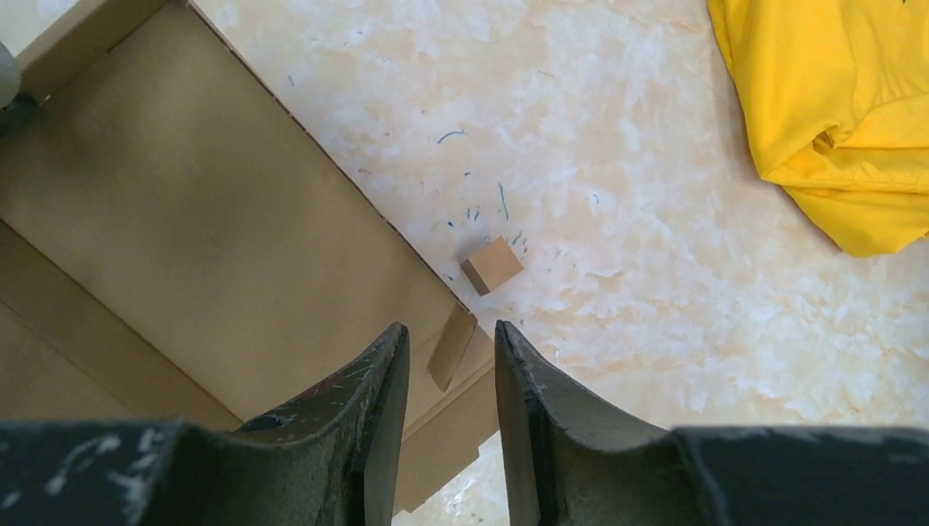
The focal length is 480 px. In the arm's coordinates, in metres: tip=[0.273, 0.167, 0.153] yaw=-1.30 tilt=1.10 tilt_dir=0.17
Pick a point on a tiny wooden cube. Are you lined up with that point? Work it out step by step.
Tiny wooden cube: at (492, 265)
Spot straight below the gripper: (410, 350)
Gap right in the picture ≈ 0.042 m
Gap up in the picture ≈ 0.048 m
Picture right, in the arm's axes = (cos(yaw), sin(yaw)) = (cos(-1.30), sin(-1.30)) = (0.267, -0.964)
Picture up, in the arm's axes = (-sin(yaw), cos(yaw)) = (0.964, 0.267)
Move = gap right · picture right + gap up · picture up = 0.042 · (0.267, -0.964) + 0.048 · (0.964, 0.267) = (0.057, -0.028) m
New position = tip + move = (0.273, 0.167) + (0.057, -0.028) = (0.330, 0.139) m
Distance to move = √(0.057² + (-0.028)²) = 0.064 m
Lined up (within 0.02 m)? 0.064 ≥ 0.02, so no
